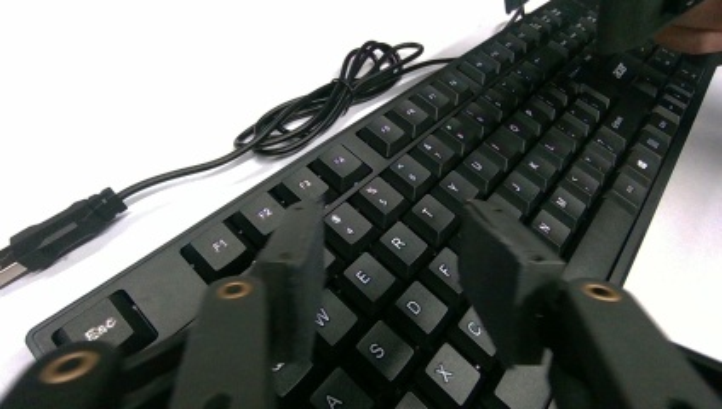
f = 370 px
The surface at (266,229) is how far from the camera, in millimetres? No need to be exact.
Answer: 124 mm
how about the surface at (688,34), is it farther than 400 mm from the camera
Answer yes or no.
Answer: No
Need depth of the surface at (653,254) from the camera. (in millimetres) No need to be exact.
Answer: 174 mm
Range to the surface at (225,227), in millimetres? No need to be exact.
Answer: 123 mm
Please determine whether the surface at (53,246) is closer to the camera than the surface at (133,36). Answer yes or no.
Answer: Yes
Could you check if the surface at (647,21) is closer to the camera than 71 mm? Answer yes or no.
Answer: No
